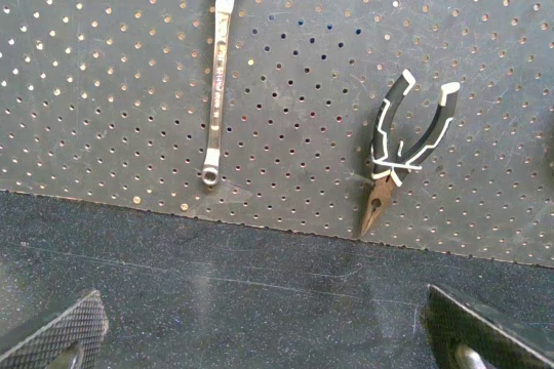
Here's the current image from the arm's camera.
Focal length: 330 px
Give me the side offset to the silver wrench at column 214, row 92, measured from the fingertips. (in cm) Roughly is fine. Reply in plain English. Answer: My estimate is 5 centimeters to the left.
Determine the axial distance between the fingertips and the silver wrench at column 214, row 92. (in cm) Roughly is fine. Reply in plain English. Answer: It's 24 centimeters.
